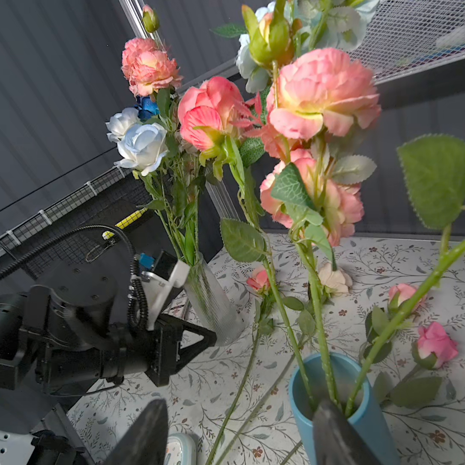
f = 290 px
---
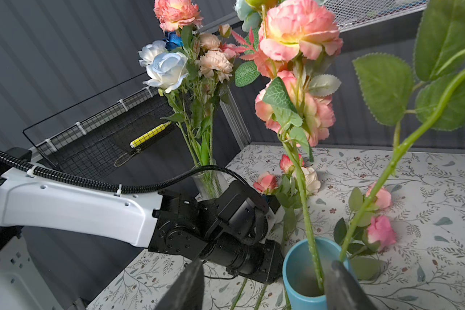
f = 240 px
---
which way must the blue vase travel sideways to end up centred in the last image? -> Left.
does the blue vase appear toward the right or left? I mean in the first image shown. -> Right.
